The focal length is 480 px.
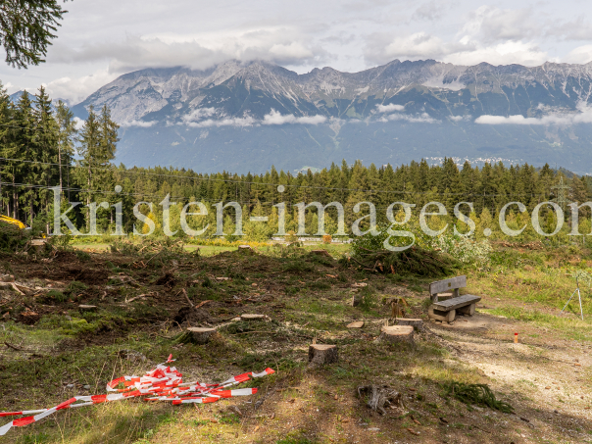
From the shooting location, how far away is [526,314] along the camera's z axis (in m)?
12.9

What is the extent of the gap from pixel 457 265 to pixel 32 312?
54.5 feet

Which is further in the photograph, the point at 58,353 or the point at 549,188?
the point at 549,188

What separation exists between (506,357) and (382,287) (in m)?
8.02

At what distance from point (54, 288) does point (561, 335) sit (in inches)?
467

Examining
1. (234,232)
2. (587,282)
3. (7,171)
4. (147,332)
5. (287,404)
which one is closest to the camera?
(287,404)

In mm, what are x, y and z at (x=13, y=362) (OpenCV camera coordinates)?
(-3956, 1978, 7082)

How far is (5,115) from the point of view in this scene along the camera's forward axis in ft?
182

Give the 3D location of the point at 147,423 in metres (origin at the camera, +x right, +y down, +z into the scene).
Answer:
(-1.52, 2.10, 5.10)

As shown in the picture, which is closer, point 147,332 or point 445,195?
point 147,332

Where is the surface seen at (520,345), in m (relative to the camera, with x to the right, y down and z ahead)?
(4.72, 2.59, 9.62)

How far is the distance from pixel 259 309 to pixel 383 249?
8.82 metres

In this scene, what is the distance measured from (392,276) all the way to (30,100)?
55377mm

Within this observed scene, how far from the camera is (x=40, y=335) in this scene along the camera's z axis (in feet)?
27.8

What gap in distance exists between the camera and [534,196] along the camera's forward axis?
2811 inches

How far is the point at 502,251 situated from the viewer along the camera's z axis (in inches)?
1093

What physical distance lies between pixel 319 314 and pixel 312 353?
4.45 meters

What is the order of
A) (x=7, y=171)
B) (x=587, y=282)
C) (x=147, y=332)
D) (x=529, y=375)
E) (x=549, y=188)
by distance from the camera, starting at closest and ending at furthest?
(x=529, y=375)
(x=147, y=332)
(x=587, y=282)
(x=7, y=171)
(x=549, y=188)

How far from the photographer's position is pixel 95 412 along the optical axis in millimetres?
5279

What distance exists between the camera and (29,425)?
507 cm

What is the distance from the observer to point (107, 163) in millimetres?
61645

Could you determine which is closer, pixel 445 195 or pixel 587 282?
pixel 587 282

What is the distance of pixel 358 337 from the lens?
29.6 feet
